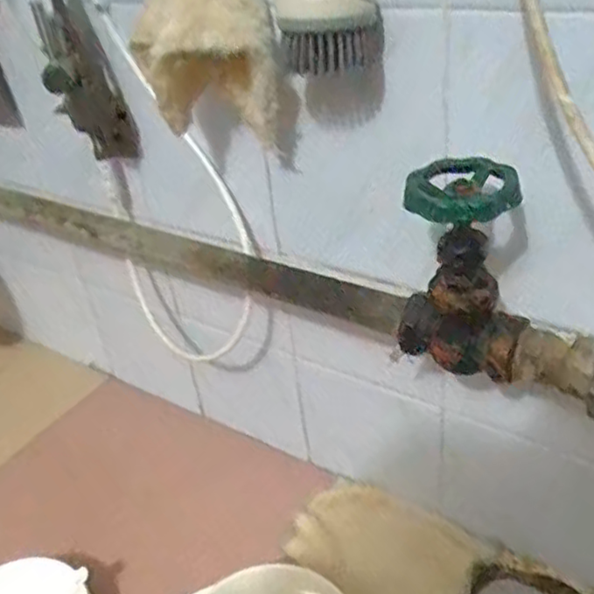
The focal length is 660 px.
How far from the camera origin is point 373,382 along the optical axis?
0.579m

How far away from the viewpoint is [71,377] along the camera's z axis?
2.797ft

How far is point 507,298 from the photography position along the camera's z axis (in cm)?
43.8

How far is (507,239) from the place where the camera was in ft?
1.392

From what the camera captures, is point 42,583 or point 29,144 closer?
point 42,583

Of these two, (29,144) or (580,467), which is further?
(29,144)

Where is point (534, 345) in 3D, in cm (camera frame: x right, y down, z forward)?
(13.2, 2.7, 36.8)

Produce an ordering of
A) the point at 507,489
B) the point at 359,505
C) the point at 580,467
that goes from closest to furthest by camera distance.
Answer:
the point at 580,467 → the point at 507,489 → the point at 359,505

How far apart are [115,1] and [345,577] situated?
520 millimetres

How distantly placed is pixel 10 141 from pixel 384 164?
496 millimetres

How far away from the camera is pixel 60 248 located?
31.83 inches

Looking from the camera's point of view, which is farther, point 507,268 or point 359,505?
point 359,505

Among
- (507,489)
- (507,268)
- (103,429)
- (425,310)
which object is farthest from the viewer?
(103,429)

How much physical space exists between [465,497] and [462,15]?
414mm

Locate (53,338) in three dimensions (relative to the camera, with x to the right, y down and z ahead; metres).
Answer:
(-0.348, 0.060, 0.953)

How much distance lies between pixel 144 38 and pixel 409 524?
0.466 meters

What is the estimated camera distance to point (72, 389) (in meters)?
0.848

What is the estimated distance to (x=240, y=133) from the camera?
504 millimetres

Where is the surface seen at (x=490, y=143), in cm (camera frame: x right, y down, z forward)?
(11.8, -9.4, 40.3)

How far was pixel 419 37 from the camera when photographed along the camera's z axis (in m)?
0.388

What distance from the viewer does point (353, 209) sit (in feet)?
1.611

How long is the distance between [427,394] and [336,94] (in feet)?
0.835

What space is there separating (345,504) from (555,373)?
0.331 meters
